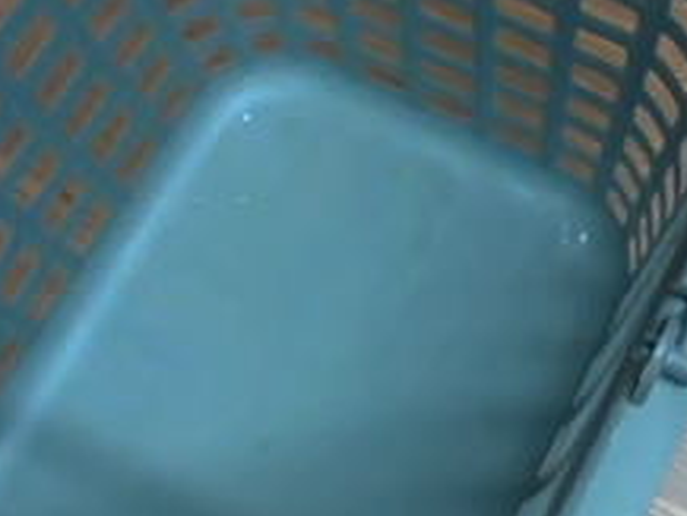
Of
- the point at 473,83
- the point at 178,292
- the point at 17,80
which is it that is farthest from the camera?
the point at 178,292

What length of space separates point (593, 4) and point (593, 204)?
0.140 meters

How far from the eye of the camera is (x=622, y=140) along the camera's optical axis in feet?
1.329

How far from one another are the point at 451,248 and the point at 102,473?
0.603 feet

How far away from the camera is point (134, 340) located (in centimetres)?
49.7

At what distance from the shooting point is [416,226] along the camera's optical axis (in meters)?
0.493

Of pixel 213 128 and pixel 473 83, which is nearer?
pixel 473 83

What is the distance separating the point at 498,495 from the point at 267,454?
104 millimetres

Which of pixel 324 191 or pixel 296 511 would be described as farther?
pixel 324 191

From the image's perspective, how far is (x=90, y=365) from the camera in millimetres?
496

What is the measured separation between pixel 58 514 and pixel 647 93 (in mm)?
309

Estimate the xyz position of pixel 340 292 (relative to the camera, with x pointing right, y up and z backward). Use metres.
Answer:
(0.000, -0.017, -0.489)

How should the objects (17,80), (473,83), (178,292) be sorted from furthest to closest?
(178,292) > (473,83) > (17,80)

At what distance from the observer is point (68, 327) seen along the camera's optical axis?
0.499 metres

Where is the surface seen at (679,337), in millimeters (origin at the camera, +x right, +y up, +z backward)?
(66, -15, -195)

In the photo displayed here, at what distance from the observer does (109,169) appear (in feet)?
1.588

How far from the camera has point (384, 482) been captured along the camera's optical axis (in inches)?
18.00

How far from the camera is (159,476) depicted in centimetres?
47.5

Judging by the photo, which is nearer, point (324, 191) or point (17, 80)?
point (17, 80)

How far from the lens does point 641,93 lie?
0.359m

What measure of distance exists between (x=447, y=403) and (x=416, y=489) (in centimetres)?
4.1

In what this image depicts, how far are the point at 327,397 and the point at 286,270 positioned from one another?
0.063 meters

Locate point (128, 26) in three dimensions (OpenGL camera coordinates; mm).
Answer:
(-82, 91, -449)
